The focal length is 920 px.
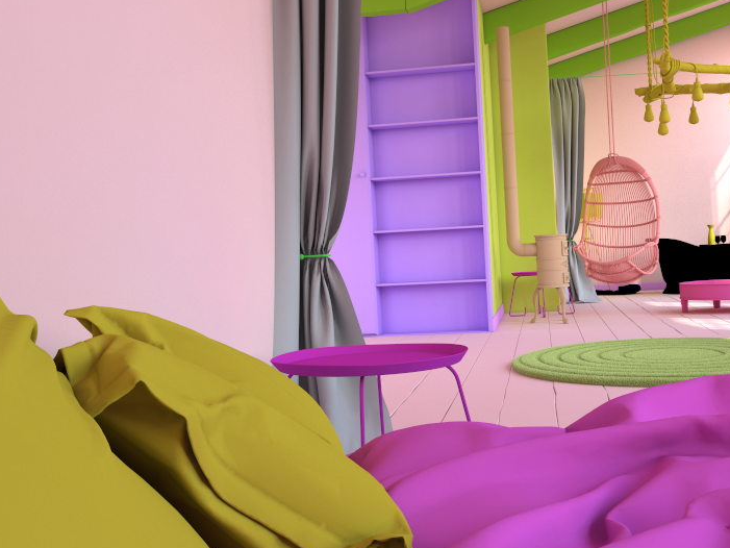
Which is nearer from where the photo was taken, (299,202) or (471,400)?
(299,202)

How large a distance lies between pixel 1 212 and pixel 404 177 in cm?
651

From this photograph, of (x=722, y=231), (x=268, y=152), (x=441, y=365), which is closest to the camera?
(x=441, y=365)

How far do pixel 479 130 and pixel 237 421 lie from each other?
7021 millimetres

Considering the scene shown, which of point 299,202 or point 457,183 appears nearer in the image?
point 299,202

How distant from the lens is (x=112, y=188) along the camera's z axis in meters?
2.17

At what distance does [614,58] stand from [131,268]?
11695mm

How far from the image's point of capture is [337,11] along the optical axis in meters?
3.52

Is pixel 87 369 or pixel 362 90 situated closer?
pixel 87 369

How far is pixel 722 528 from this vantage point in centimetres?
114

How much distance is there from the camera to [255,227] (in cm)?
324

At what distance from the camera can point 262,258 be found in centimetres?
331

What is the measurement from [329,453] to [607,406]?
699 mm

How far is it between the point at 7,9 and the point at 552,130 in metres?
10.1

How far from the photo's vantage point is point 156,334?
1.62 metres

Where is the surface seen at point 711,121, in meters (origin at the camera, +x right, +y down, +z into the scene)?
(4.85, -2.13, 12.75)

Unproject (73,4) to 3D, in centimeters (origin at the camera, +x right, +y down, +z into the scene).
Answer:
(-64, -59, 202)

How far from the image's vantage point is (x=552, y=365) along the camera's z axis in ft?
17.5

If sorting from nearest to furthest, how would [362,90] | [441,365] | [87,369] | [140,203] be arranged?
[87,369], [140,203], [441,365], [362,90]

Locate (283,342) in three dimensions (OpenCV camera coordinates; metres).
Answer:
(-0.30, 0.25, 3.40)

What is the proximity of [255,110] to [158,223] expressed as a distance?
994mm

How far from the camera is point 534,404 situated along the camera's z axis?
4.35 metres

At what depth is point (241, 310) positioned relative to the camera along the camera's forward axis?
3.04m
